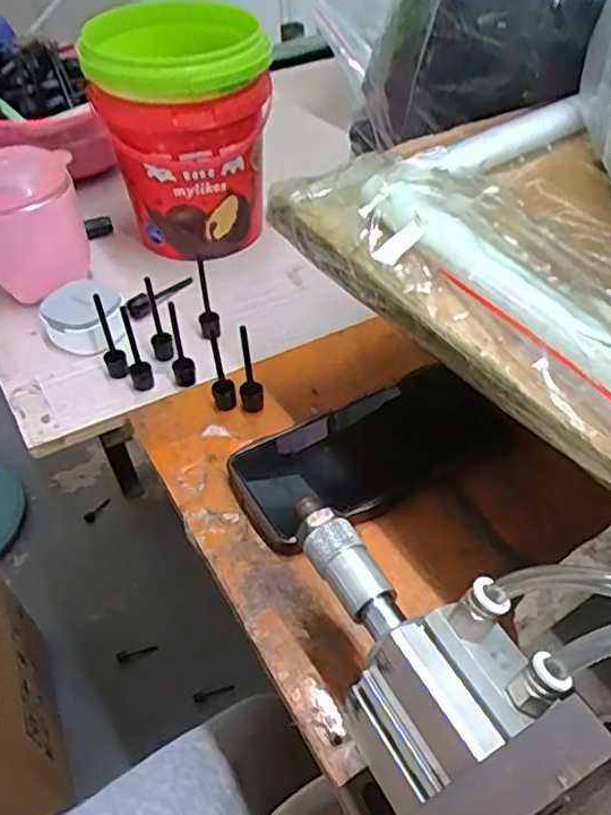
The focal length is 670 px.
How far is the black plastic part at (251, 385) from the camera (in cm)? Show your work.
Edge pixels: (242, 325), (254, 413)
Physical size ≈ 5.7 cm
Size in pixels = sqrt((254 - 242)^2 + (413 - 325)^2) = 89 px
Distance from the camera = focal length * physical size / size in pixels = 670 * 5.7 / 89 = 42.9 cm
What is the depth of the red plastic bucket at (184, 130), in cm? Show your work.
Edge pixels: (178, 0), (178, 261)
Physical size ≈ 20.6 cm
Size in pixels = 261 - 0 = 261 px
Distance from the camera = focal length * physical size / size in pixels = 670 * 20.6 / 261 = 52.9 cm
